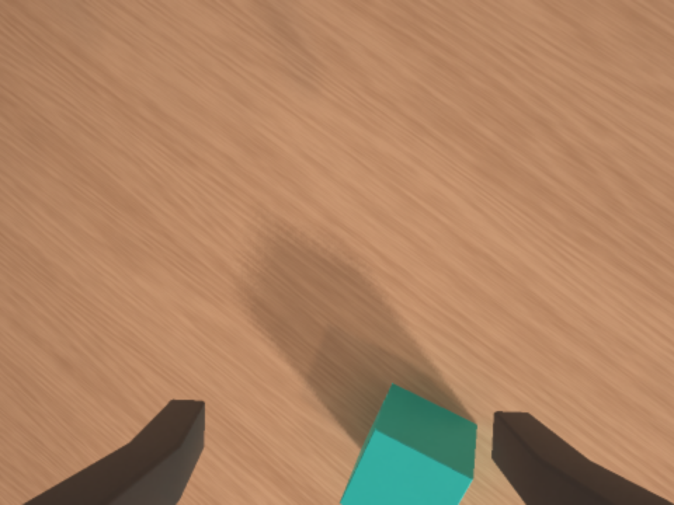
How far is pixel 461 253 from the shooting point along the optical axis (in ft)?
0.795

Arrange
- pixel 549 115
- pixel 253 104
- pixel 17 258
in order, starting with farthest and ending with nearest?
pixel 17 258 → pixel 253 104 → pixel 549 115

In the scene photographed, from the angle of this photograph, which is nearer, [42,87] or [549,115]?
[549,115]

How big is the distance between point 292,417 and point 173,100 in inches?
6.46

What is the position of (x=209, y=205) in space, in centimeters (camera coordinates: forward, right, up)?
(26.8, -6.1, 2.2)

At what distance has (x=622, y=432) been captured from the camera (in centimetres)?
24.3

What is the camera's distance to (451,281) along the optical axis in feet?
0.808

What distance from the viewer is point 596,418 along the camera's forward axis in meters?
0.244

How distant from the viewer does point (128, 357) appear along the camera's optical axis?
0.993 ft

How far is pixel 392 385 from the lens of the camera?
263mm

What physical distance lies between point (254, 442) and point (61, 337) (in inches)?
4.96

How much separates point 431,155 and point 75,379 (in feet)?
0.770

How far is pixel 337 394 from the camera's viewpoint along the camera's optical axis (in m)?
0.274

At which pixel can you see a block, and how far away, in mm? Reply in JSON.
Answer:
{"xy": [413, 455], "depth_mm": 225}

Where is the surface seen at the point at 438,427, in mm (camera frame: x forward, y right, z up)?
(245, 43, -74)

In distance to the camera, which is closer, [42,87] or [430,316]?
[430,316]

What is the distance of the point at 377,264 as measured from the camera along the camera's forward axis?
0.253 m

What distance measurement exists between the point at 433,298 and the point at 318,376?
69mm
